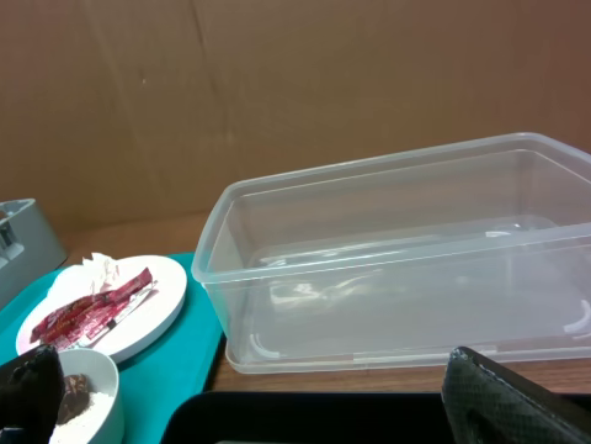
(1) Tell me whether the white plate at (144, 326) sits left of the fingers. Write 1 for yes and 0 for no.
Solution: 1
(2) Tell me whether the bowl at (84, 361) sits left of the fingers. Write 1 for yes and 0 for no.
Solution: 1
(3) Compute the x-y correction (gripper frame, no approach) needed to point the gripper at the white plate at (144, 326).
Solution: 109 millimetres left, 193 millimetres down.
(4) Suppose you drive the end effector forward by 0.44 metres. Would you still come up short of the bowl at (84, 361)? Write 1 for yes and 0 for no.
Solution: 0
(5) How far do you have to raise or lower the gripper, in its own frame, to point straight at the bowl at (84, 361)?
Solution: 174 millimetres down.
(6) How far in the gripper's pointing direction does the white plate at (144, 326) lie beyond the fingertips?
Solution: 250 millimetres.
